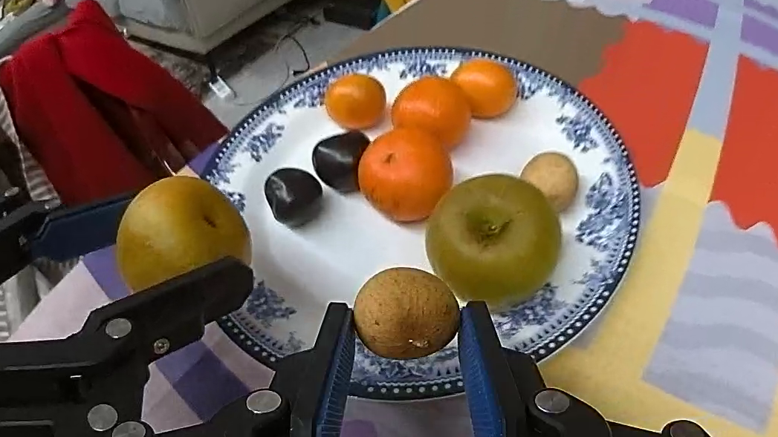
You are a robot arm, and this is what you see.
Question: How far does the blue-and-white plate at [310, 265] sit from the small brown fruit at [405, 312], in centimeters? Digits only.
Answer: 10

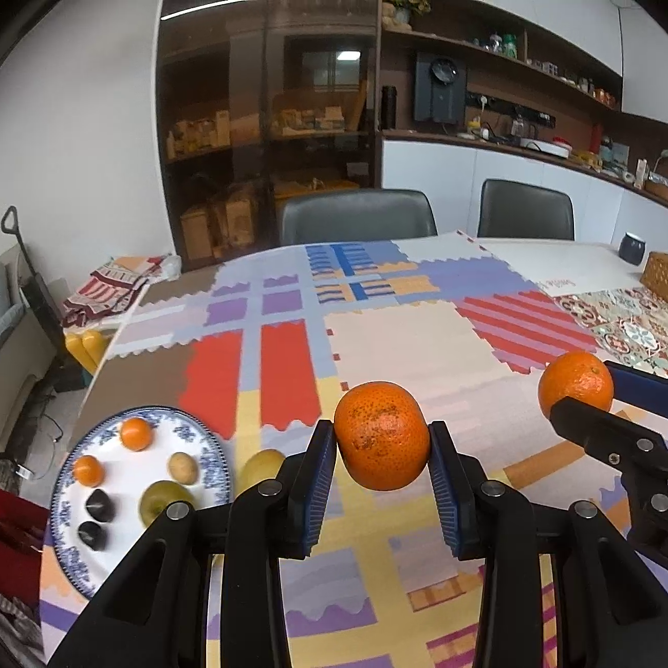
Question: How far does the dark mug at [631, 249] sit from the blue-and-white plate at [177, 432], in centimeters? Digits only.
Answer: 114

